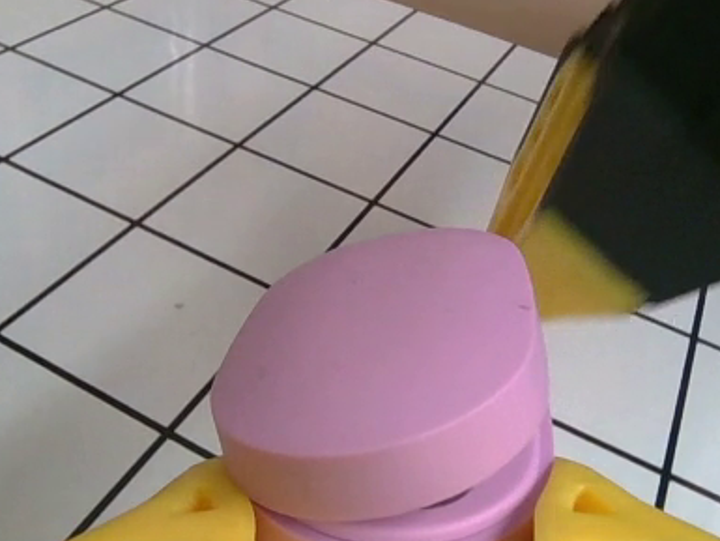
Query: Is the separation between pixel <135, 10> and the camera under 0.3 m? Answer yes or no.
Result: No
Query: Is the separation between pixel <683, 444> and the camera under 0.22 m? Answer yes or no.
Result: No
Query: Is the separation between pixel <296, 158> and the camera under 0.71 m? Answer yes or no.
Result: Yes
Query: Is the separation between pixel <389, 283> and the camera under 0.2 m? Answer yes or no.
Result: Yes
Query: Is the separation between pixel <55, 440> and the camera under 0.1 m? Answer yes or no.
Result: No
Query: Is the separation between pixel <47, 210> and the camera under 0.86 m? Answer yes or no.
Result: Yes
Query: Tell me how far it is between pixel <296, 158> and pixel <135, 10>. (Unit: m)
Result: 0.237 m
Query: How far is pixel <552, 137> from pixel <389, 283>, in m?
Result: 0.102 m
